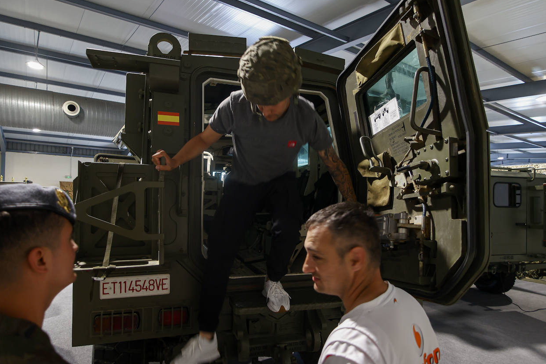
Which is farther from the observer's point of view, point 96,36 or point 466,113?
point 96,36

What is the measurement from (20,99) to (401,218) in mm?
7855

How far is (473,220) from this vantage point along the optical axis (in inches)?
72.9

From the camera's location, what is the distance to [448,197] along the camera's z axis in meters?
2.01

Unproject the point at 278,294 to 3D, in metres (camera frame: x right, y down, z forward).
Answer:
(0.04, 0.70, 2.28)

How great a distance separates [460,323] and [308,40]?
516cm

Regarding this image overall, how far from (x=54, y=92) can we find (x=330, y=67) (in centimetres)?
702

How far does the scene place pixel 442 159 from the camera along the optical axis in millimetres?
1998

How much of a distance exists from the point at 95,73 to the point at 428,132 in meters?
8.93

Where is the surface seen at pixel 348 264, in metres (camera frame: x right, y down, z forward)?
(0.25, 0.27, 1.22)

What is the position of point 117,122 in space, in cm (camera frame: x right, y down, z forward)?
(-351, -134, 818)

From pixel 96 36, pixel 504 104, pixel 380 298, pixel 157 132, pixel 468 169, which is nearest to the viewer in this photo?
pixel 380 298

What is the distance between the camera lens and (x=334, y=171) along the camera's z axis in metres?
2.47

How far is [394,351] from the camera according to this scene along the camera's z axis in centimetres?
99

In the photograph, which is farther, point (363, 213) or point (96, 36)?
point (96, 36)

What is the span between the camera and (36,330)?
789 millimetres

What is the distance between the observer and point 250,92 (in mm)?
1947

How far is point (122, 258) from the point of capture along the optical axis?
7.61ft

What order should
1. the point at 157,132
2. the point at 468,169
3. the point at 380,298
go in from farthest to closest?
the point at 157,132, the point at 468,169, the point at 380,298

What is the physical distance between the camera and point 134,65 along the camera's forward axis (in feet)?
7.87

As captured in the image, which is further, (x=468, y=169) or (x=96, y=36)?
(x=96, y=36)

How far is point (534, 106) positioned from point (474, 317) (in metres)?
7.19

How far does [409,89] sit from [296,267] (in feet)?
5.70
